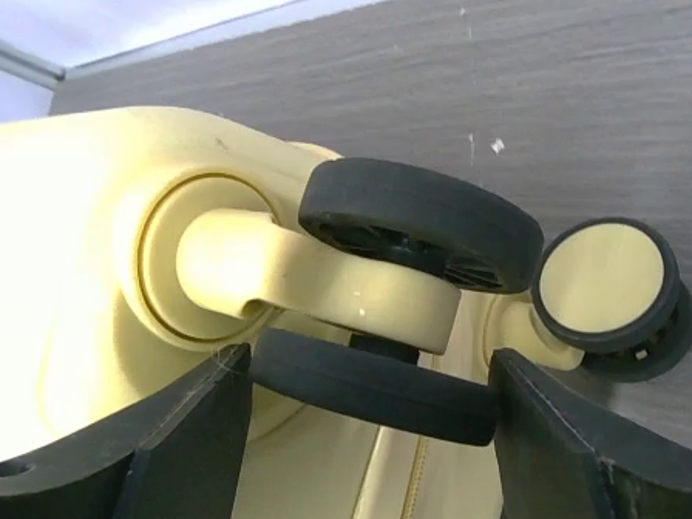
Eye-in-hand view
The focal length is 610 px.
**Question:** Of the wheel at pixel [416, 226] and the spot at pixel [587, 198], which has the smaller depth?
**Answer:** The wheel at pixel [416, 226].

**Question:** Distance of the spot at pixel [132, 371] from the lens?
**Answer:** 0.155 m.

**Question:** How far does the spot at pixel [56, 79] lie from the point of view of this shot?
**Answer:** 0.872 m.

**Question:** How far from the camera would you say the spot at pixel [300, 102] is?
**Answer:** 0.465 m.

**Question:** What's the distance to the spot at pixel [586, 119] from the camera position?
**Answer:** 0.299 m.

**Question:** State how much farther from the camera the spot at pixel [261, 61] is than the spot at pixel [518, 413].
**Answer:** 0.402 m.

